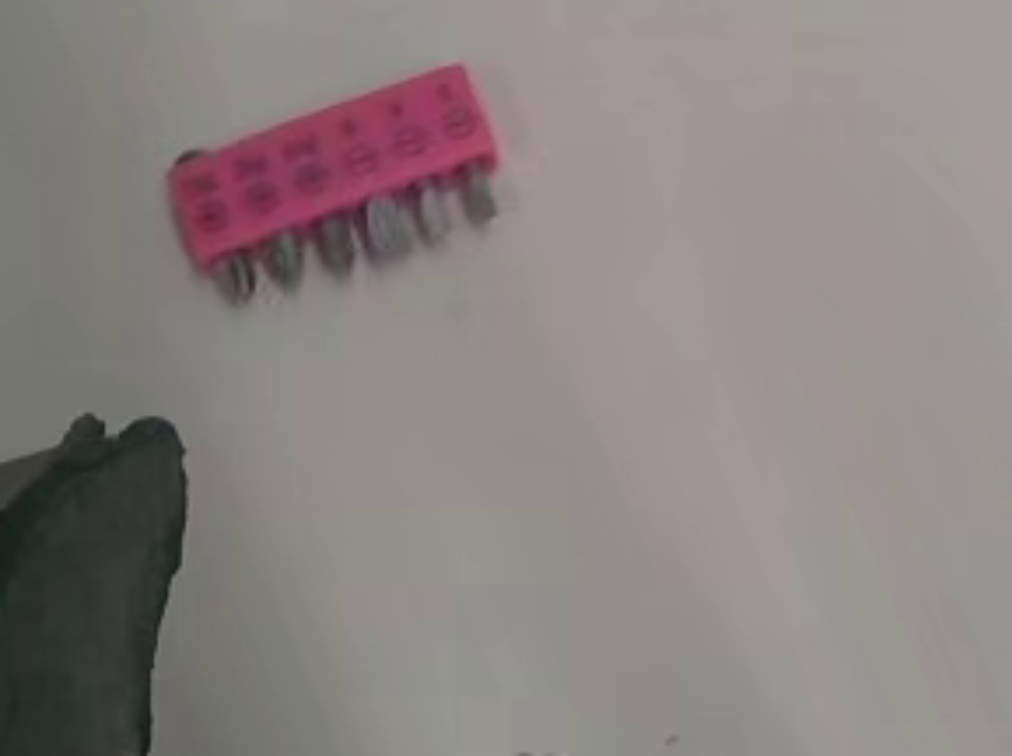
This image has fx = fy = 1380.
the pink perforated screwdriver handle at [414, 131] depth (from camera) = 195 mm
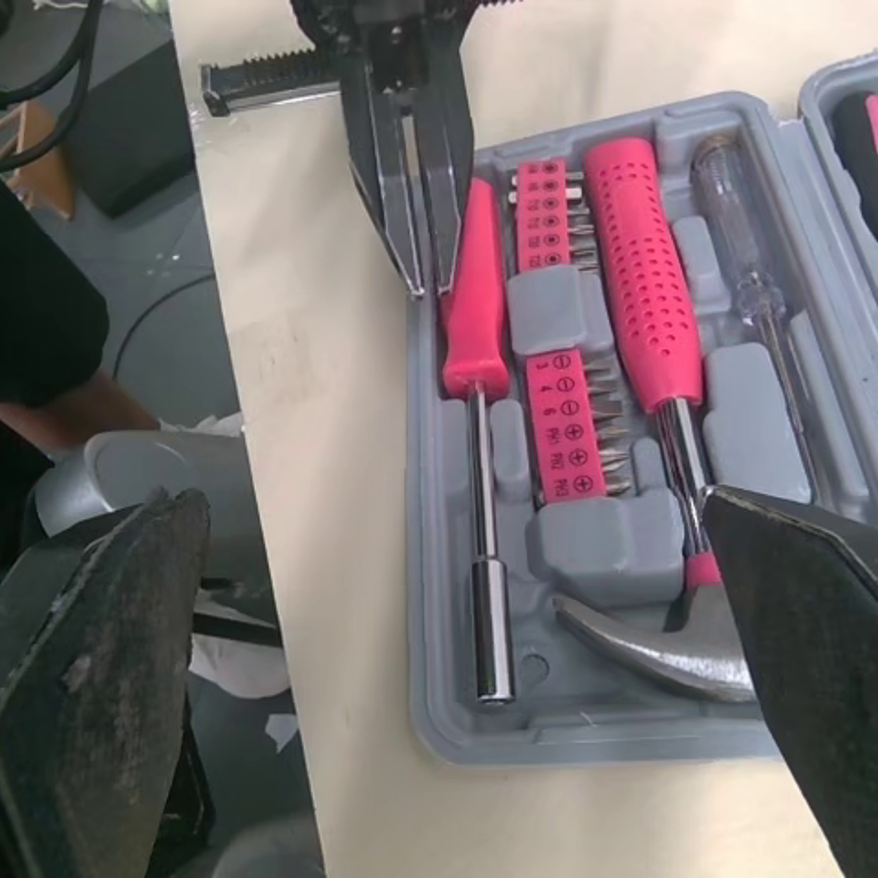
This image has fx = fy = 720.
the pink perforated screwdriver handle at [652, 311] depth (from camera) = 197 mm
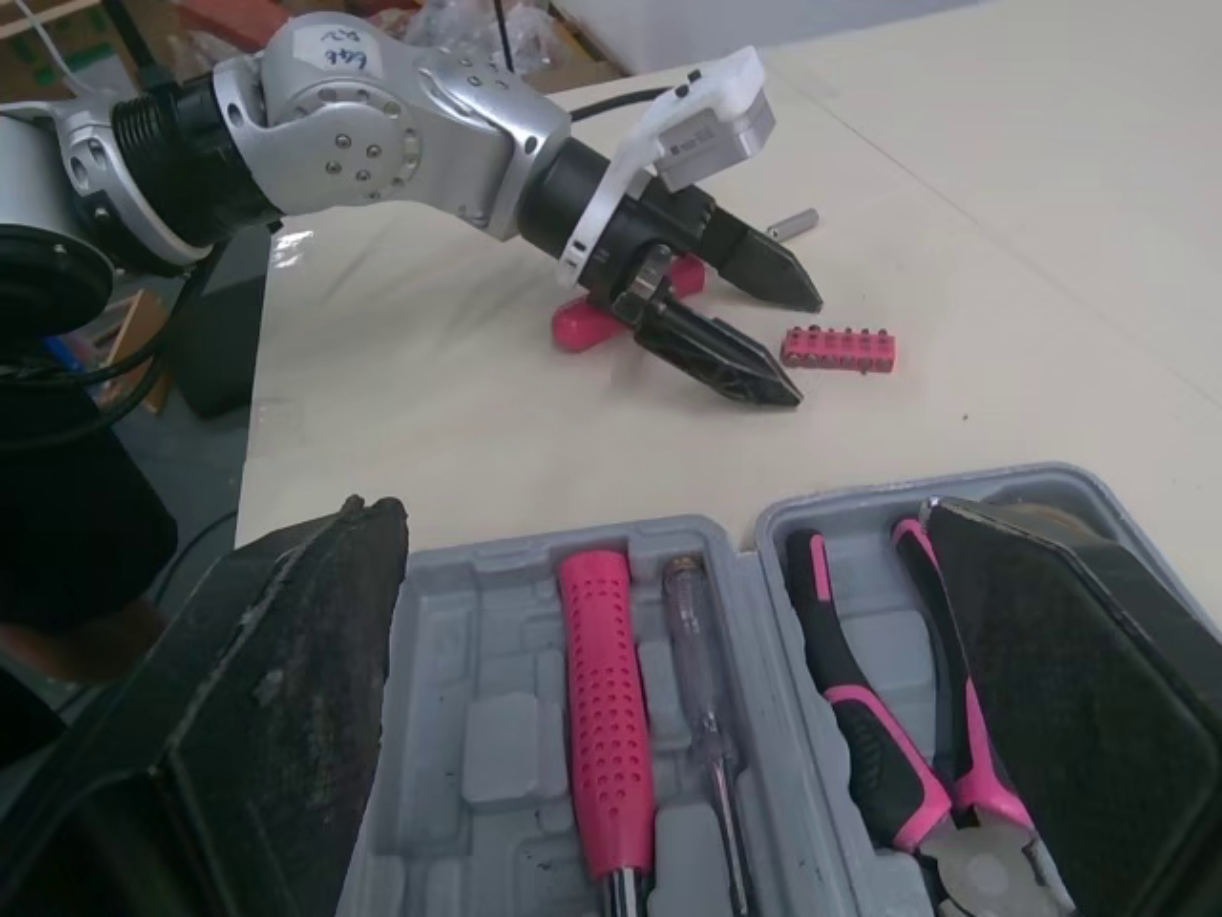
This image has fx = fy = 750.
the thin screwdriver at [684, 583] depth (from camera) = 245 mm
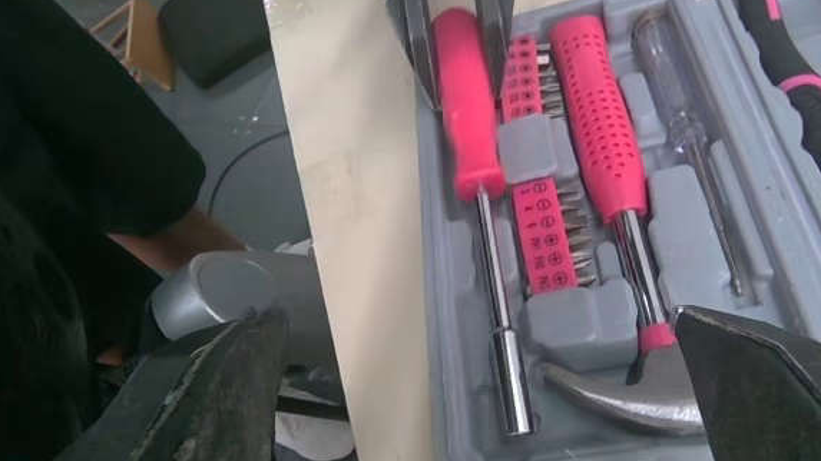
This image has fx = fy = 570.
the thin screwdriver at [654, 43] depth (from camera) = 226 mm
